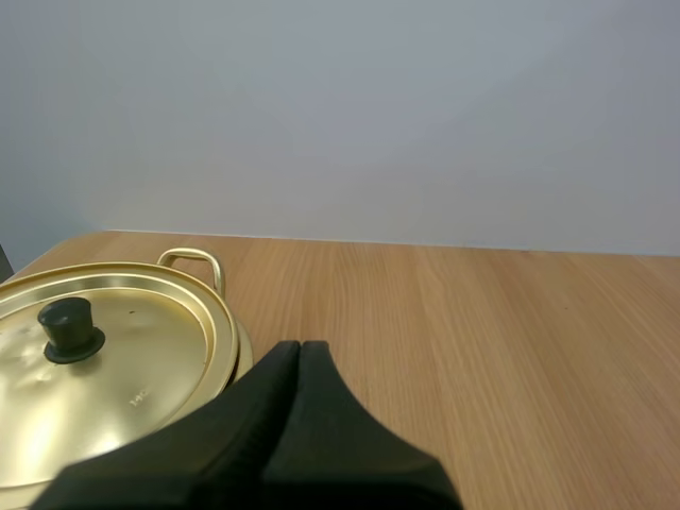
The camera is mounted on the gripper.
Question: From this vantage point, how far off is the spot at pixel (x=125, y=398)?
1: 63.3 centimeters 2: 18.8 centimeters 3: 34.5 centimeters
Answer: 2

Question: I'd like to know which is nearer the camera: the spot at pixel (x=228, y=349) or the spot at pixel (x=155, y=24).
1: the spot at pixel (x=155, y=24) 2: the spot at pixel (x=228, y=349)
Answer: 2

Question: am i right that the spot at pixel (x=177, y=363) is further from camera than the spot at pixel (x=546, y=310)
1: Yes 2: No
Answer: 2

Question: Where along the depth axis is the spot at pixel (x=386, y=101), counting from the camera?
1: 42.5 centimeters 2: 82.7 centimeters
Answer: 1

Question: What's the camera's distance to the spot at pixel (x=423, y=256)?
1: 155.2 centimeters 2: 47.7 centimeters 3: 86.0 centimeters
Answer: 2

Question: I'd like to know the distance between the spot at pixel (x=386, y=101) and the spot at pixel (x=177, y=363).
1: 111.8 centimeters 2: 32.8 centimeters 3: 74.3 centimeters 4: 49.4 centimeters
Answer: 2

